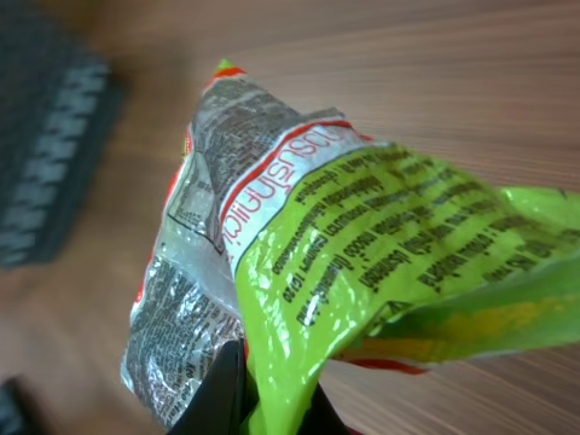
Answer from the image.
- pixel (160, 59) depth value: 56 centimetres
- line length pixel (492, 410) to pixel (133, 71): 63 centimetres
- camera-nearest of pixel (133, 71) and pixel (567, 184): pixel (567, 184)
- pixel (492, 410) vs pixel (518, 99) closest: pixel (492, 410)
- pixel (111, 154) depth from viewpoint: 56 centimetres
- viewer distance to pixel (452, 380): 23 centimetres
